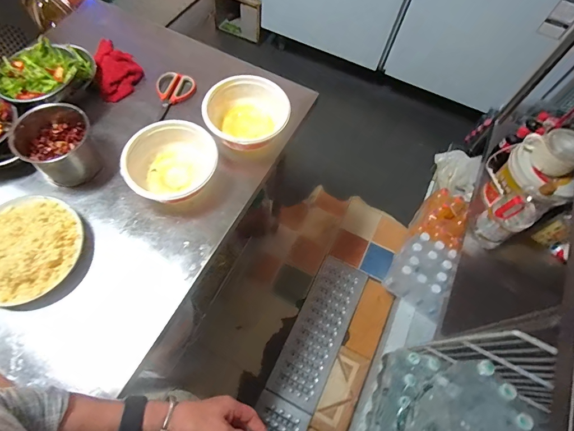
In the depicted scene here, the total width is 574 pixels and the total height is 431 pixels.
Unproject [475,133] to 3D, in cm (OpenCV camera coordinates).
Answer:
(92.3, -40.2, 173.6)

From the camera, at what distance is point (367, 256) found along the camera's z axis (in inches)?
59.79

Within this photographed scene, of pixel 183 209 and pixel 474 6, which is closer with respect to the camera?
pixel 183 209

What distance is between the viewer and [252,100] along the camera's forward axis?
77.3 cm

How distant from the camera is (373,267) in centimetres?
149.8

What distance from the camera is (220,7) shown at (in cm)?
202.7

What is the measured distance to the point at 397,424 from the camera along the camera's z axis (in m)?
0.945

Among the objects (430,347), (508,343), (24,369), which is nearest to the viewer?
(24,369)

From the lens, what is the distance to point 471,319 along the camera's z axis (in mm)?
1210

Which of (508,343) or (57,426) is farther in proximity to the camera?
(508,343)

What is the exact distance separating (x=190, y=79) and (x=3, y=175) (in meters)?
0.446

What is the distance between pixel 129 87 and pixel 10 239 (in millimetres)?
403

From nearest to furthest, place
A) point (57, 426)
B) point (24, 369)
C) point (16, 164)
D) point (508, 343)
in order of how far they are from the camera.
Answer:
point (57, 426)
point (24, 369)
point (16, 164)
point (508, 343)

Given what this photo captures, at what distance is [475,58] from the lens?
62.20 inches

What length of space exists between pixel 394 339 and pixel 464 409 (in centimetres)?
48.9

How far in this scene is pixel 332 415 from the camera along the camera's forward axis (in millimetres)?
1246

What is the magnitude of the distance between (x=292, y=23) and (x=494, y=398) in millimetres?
1841

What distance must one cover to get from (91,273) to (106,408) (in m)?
0.283

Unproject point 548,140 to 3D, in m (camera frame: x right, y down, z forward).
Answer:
(0.812, -0.235, 1.108)

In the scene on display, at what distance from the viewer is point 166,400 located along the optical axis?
43.8 cm

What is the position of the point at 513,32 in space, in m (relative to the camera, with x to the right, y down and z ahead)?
(0.919, -0.743, 1.443)

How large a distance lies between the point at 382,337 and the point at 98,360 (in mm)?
1083

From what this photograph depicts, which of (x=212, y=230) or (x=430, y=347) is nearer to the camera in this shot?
(x=212, y=230)
